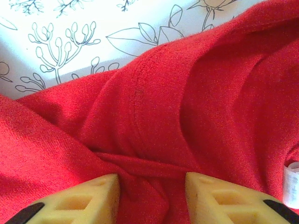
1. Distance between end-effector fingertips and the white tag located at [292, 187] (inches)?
2.7 inches, roughly.
